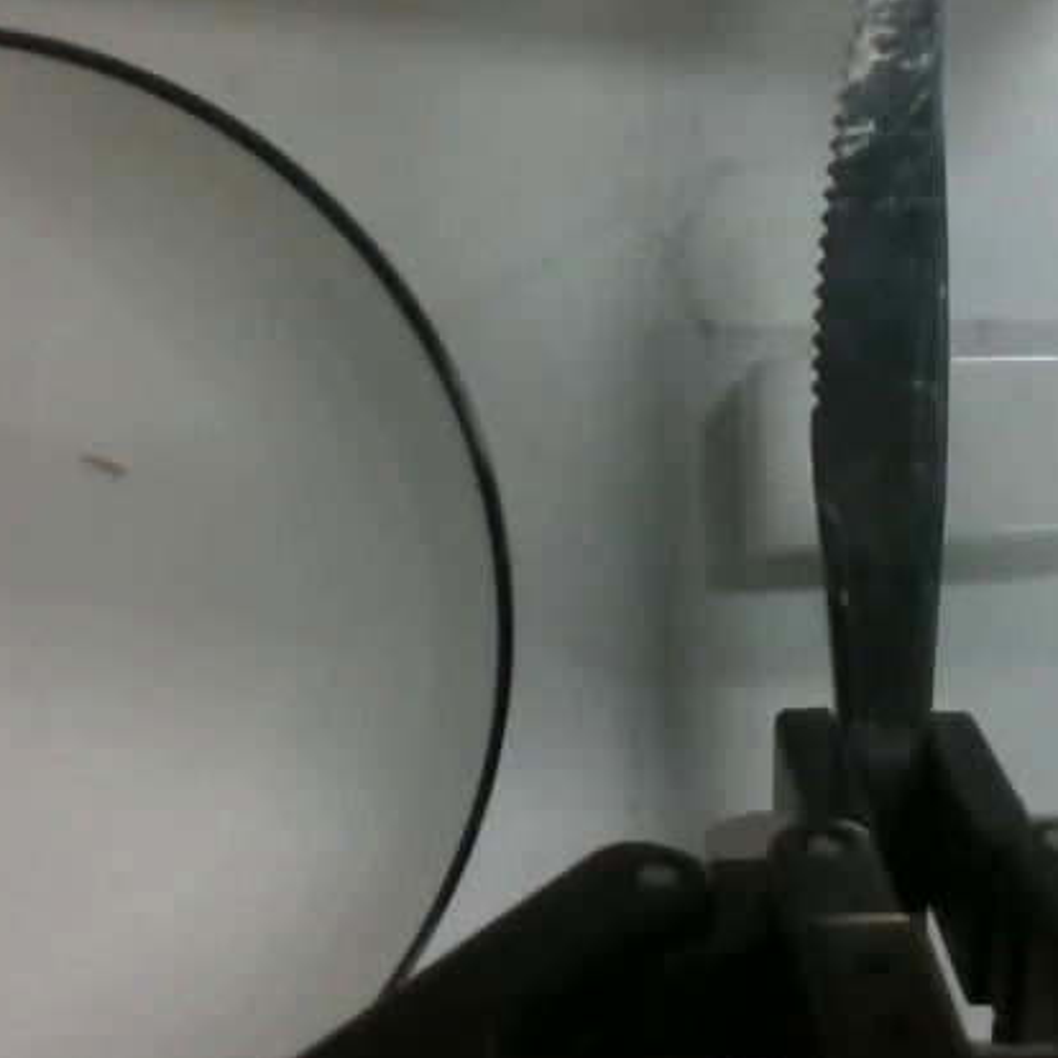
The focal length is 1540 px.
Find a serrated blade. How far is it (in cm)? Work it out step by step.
Position in the image: (882, 295)
Endpoints: (818, 322), (946, 325)
Apparent size = √((946 - 818)² + (325 - 322)²) = 128 px
Real size ≈ 1.4 cm
Distance = focal length · real size / apparent size = 1540 · 1.4 / 128 = 16.8 cm
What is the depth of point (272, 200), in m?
0.236
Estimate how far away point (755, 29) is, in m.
0.252
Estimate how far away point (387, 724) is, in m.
0.240
